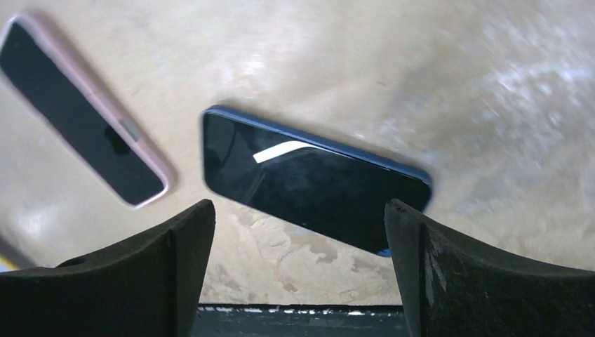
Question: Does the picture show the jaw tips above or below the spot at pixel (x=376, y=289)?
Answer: above

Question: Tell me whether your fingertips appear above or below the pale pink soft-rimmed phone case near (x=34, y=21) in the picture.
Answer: below

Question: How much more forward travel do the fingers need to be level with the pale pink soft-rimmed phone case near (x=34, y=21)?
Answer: approx. 4.7 in

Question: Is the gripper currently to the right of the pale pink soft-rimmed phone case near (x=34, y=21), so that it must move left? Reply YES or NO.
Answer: YES

